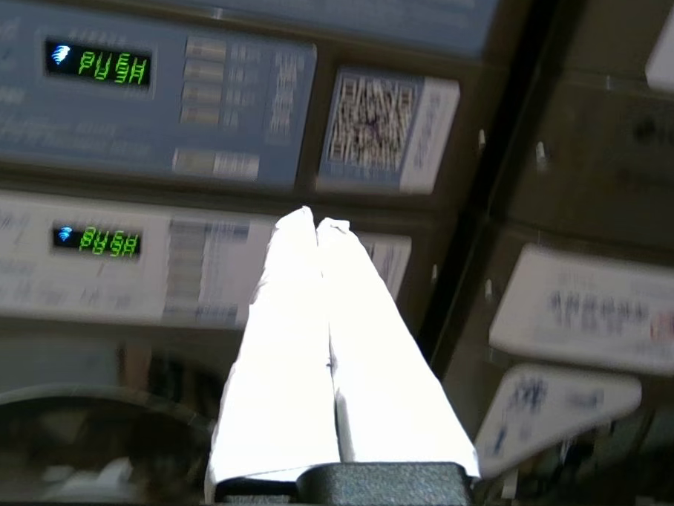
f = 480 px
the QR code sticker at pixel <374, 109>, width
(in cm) 6 cm
